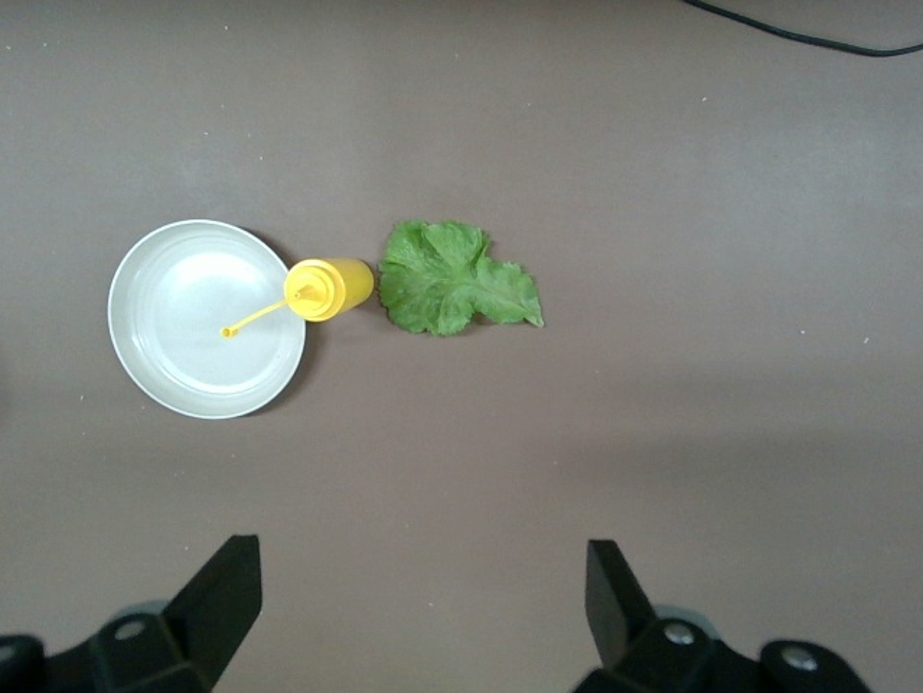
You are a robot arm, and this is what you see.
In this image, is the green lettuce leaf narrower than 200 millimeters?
Yep

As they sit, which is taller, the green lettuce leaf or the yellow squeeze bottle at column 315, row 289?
yellow squeeze bottle

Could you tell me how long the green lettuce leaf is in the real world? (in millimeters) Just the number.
150

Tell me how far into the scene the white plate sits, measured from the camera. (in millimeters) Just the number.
565

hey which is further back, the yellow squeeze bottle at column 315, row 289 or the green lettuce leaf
green lettuce leaf

